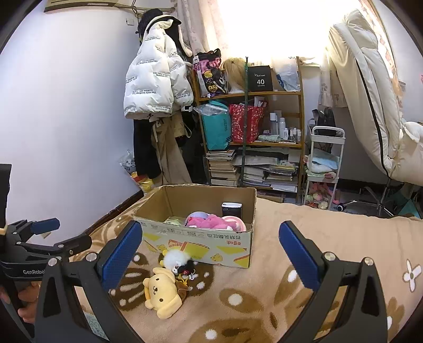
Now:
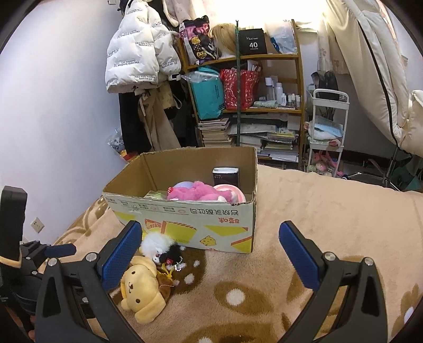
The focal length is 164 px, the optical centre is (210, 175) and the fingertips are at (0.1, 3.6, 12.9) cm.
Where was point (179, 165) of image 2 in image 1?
[194, 198]
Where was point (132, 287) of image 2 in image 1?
[157, 289]
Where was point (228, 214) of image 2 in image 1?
[233, 238]
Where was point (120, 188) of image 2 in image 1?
[146, 213]
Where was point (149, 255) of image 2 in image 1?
[169, 267]
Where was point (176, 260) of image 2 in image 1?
[191, 271]
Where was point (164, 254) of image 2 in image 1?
[182, 266]
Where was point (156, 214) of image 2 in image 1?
[179, 236]
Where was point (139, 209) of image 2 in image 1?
[166, 232]
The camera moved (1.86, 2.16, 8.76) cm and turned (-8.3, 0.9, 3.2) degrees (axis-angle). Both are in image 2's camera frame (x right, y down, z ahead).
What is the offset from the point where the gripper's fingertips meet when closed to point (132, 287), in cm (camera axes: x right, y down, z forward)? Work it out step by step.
Same point in image 1: (157, 289)
Lens distortion: too large to triangulate
Estimated depth ≈ 16.9 cm
Right of the camera ≈ -10.9 cm
Down from the camera ≈ 15.7 cm
Offset = (right, down, depth) - fingertips = (-10.9, 15.7, 16.9) - (0.1, 3.6, 12.9) = (-11.0, 12.1, 4.0) cm
Would closing now pinch that exact spot? no
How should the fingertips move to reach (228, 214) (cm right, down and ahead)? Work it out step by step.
Same point in image 1: (233, 238)
Lens distortion: small
Corrected for the turn = (233, 238) rotated by (8.3, -0.9, -3.2) degrees = (232, 211)
Parallax in x = 232 - 228 = 4 px, too small to triangulate
Estimated depth ≈ 18.0 cm
Right of the camera ≈ 2.0 cm
Down from the camera ≈ 4.5 cm
Offset = (right, down, depth) - fingertips = (2.0, 4.5, 18.0) - (0.1, 3.6, 12.9) = (1.9, 0.9, 5.1) cm
Would closing now pinch that exact spot? no
